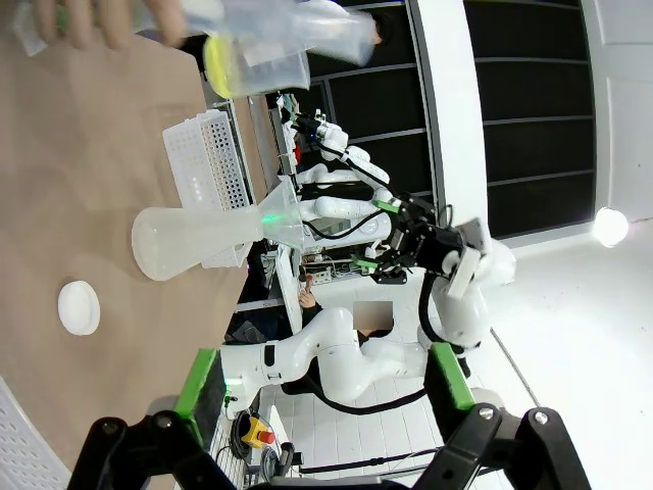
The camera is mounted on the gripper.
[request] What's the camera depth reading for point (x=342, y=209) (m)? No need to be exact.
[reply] Somewhere near 2.1 metres.
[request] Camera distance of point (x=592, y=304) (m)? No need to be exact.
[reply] 3.4 metres.
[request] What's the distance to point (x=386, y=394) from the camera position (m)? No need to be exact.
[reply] About 3.1 metres from the camera.
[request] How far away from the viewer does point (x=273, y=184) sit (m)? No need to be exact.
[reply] Maybe 2.4 metres.
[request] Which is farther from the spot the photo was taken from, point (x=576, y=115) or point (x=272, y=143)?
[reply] I'd go with point (x=576, y=115).
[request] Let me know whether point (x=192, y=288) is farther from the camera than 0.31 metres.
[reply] yes
